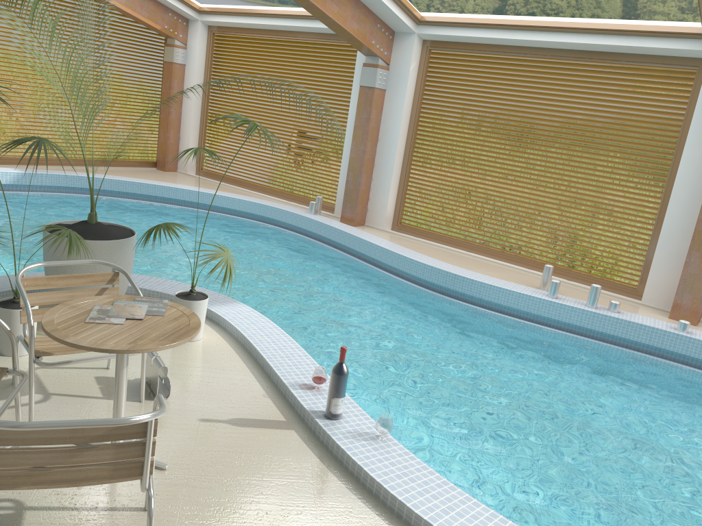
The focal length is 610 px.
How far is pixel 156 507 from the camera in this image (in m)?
2.70

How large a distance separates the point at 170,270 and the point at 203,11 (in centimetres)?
689

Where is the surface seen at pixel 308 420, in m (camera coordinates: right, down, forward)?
(-0.25, 0.92, 3.56)

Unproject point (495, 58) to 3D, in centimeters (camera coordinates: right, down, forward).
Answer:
(212, -300, 891)

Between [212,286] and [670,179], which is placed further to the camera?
[670,179]

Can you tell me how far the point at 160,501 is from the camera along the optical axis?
2.74m

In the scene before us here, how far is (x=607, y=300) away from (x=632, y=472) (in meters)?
3.84

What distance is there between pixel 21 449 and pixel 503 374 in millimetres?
4246

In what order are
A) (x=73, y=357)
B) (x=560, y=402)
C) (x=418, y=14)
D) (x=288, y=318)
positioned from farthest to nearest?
(x=418, y=14)
(x=288, y=318)
(x=560, y=402)
(x=73, y=357)

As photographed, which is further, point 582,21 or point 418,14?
point 418,14

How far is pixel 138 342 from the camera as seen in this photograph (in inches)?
104

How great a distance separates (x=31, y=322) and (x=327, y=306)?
3.74 metres

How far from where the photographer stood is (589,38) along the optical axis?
25.1 feet

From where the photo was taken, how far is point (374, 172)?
9846 mm

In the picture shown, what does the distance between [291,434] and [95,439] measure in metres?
1.52

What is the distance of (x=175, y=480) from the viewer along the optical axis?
2.90m

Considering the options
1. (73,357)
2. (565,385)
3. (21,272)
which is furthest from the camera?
(565,385)

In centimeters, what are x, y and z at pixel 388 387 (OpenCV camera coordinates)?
(30, 99, 483)

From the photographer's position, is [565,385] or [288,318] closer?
[565,385]

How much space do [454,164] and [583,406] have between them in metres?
5.25

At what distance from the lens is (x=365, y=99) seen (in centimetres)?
944

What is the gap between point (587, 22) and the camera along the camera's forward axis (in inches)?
297

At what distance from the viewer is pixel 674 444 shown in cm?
461
